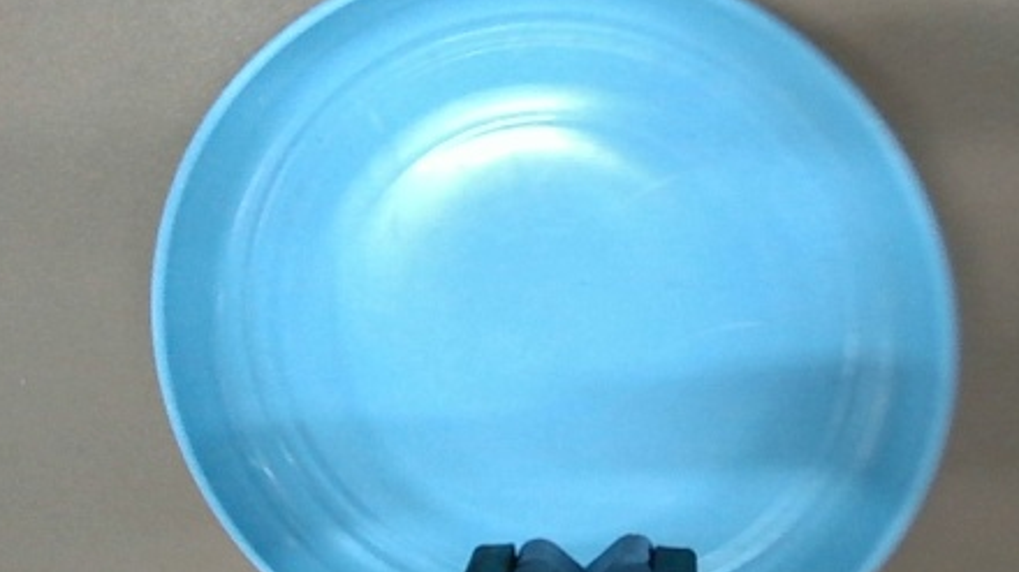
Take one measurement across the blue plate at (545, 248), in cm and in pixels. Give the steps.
Actual span ≈ 19.4 cm
Opposite edges: (153, 292), (950, 296)
Span in pixels = sqrt((950 - 153)^2 + (296 - 292)^2) = 797 px
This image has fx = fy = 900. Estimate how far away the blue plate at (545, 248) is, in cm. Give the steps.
Depth = focal length * actual span / span in pixels = 900 * 19.4 / 797 = 21.9 cm
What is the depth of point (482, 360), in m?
0.246
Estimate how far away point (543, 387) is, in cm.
24.7
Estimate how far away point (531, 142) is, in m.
0.229
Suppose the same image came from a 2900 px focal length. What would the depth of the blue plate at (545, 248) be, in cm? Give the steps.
Depth = focal length * actual span / span in pixels = 2900 * 19.4 / 797 = 70.6 cm
